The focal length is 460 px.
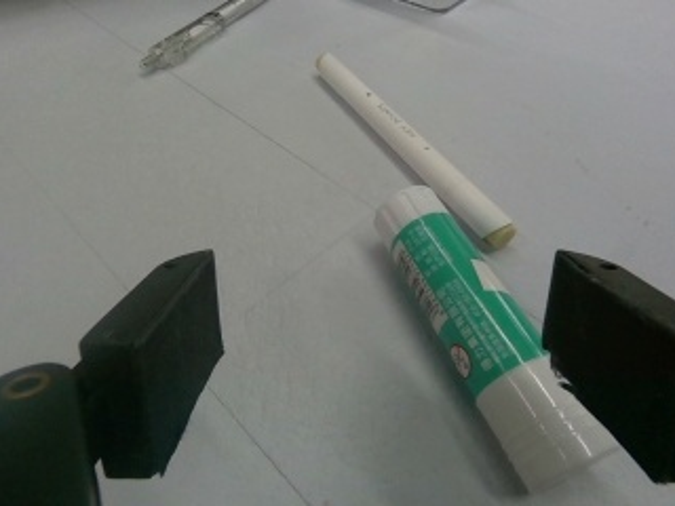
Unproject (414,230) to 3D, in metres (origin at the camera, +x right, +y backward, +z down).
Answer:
(0.025, -0.152, -0.007)

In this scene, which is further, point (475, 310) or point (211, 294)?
point (475, 310)

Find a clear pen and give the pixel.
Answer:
(201, 26)

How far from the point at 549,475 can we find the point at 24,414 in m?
0.11

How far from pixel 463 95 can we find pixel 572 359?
185 millimetres

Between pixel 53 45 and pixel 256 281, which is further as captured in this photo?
pixel 53 45

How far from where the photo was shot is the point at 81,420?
57mm

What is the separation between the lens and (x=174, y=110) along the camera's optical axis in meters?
0.24

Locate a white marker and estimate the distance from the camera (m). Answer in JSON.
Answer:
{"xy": [412, 144], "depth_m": 0.201}

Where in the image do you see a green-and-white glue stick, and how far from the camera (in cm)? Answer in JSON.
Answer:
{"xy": [475, 325], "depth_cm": 13.0}

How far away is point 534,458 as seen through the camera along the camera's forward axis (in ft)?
0.37

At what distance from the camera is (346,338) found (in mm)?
154

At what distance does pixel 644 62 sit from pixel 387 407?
0.841 feet

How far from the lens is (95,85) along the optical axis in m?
0.25

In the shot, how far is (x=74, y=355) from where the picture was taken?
15.1cm

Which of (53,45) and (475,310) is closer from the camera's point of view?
(475,310)

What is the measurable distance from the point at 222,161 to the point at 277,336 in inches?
3.76

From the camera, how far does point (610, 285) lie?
0.08 metres

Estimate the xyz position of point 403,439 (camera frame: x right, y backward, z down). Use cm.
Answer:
(1.9, -13.3, 5.4)

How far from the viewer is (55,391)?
0.198ft
